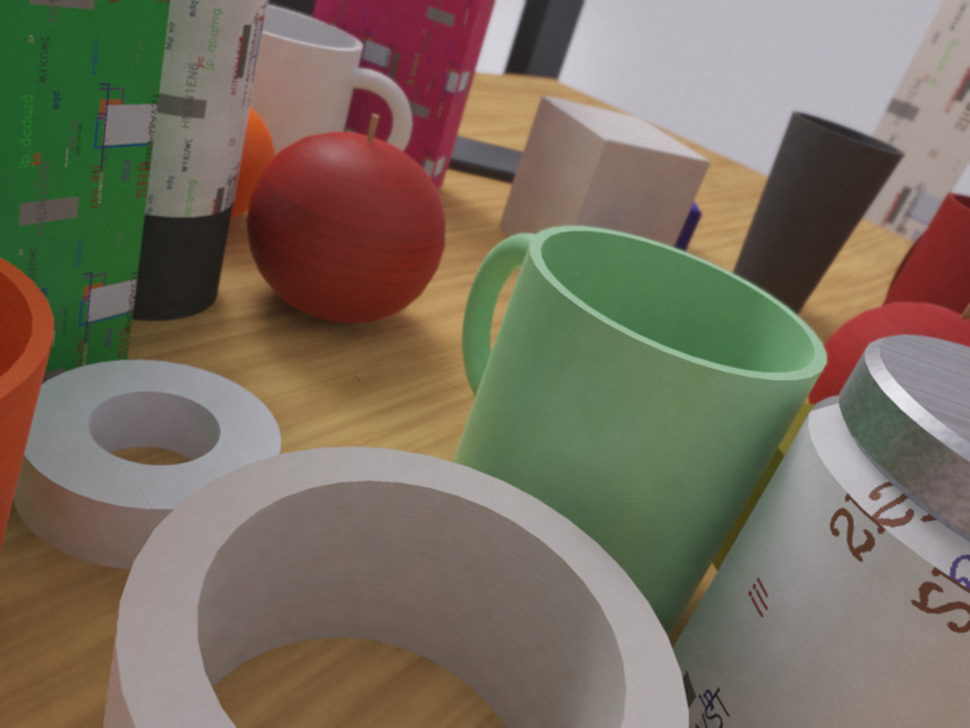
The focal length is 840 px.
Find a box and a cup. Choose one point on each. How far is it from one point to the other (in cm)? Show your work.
Box: pixel (601, 174), depth ≈ 41.9 cm
Cup: pixel (812, 205), depth ≈ 47.3 cm
Offset in the image plane ≈ 12.7 cm
Depth offset = 47.3 - 41.9 = 5.4 cm
Straight-line distance = √(offset in the image plane² + depth offset²) = √(12.7² + 5.4²) = 13.8 cm
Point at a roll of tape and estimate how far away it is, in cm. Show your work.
Location: (127, 413)
Opposite edges: (26, 522), (217, 375)
Span in the image = √((217 - 26)² + (522 - 375)²) = 241 px
Actual span ≈ 6.4 cm
Depth = focal length × actual span / span in the image = 840 × 6.4 / 241 = 22.3 cm
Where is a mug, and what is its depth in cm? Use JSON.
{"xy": [630, 397], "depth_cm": 18.4}
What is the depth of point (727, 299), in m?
0.243
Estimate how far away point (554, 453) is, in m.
0.197
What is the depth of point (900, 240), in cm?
84.5
